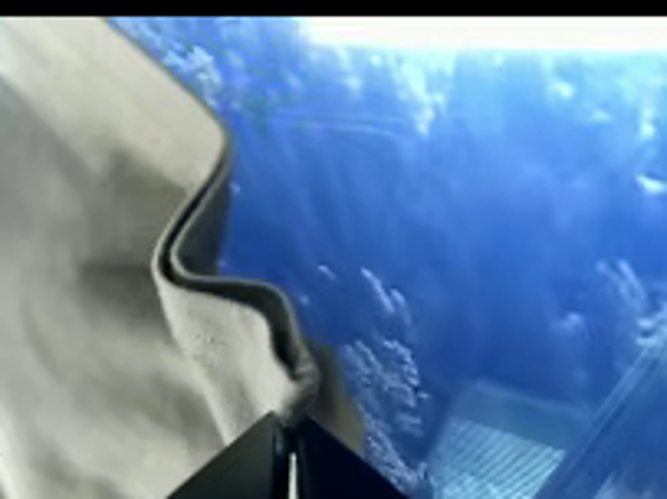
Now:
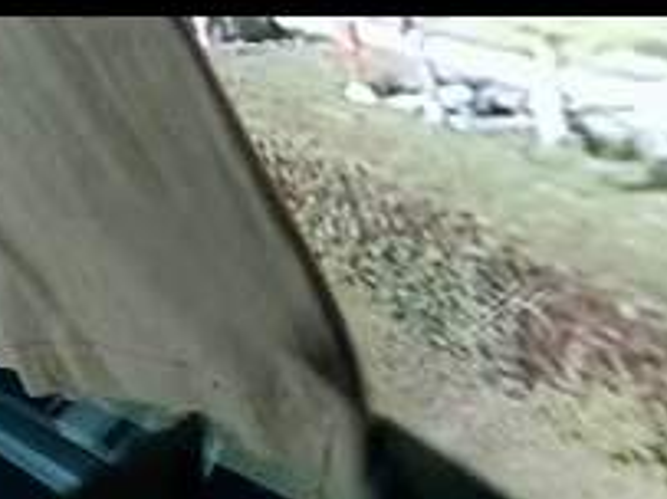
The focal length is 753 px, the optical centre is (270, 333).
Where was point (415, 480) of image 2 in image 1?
on the gripper
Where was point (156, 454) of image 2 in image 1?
on the gripper
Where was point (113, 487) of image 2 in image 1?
on the gripper
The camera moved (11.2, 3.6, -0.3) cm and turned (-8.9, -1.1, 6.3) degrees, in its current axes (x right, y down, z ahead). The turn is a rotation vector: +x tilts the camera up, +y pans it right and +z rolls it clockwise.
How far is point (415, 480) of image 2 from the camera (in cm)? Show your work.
In image 1: it moves with the camera, so can't triangulate
Estimated depth ≈ 12.7 cm
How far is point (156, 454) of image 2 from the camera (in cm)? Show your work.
In image 1: it moves with the camera, so can't triangulate
Estimated depth ≈ 14.0 cm
